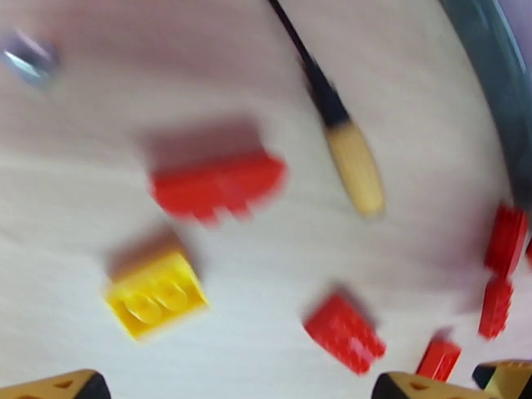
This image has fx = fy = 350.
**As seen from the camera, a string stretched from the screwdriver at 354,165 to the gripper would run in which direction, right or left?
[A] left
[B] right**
A

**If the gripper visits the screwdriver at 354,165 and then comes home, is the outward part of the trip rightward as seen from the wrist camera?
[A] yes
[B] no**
A

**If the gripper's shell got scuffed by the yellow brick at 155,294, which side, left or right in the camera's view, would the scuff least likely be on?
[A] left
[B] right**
B

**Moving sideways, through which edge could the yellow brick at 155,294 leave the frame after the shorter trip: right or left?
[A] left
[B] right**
A

